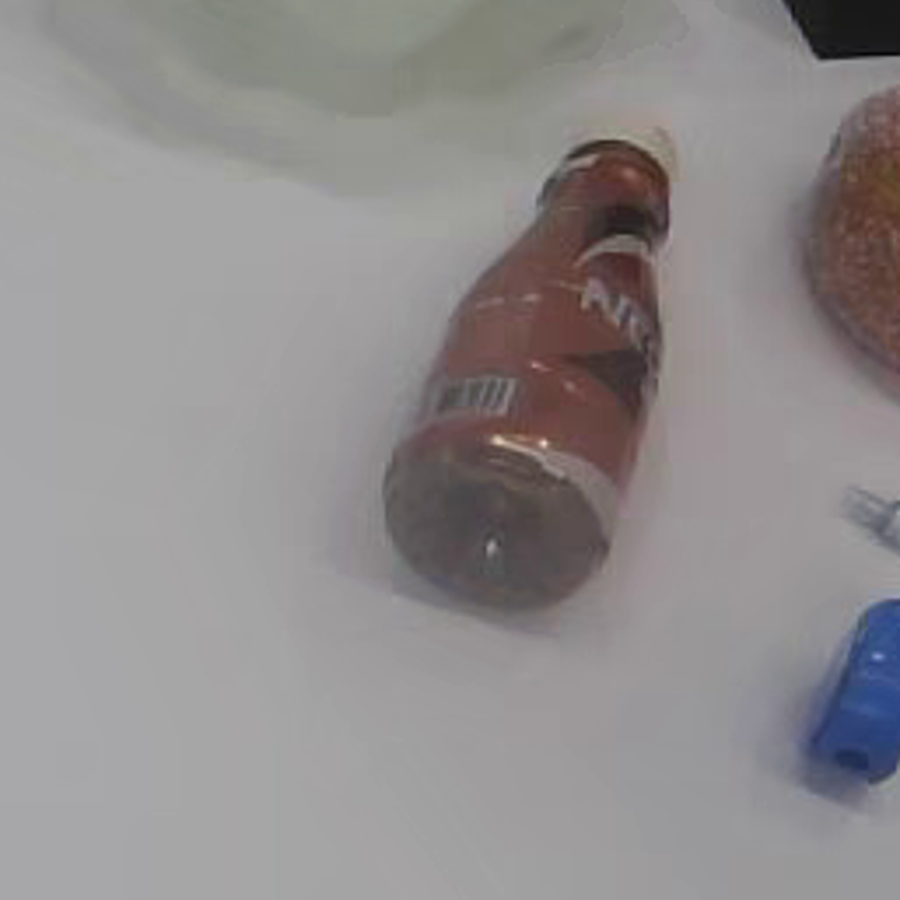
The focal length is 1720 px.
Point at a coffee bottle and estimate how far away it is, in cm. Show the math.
Location: (534, 379)
Opposite edges: (441, 340), (651, 406)
Apparent size = sqrt((651 - 441)^2 + (406 - 340)^2) = 220 px
Real size: about 5.5 cm
Depth = focal length * real size / apparent size = 1720 * 5.5 / 220 = 43.0 cm
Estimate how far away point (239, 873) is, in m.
0.388
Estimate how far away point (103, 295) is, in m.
0.501
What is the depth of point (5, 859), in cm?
38.6
